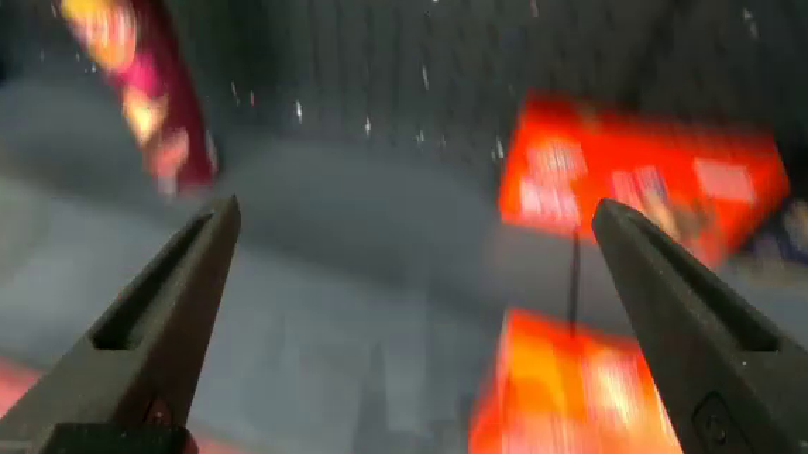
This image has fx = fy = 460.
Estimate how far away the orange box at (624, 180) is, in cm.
34.9
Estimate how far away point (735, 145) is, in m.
0.352
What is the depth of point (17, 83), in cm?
54.6
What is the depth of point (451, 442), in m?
0.290
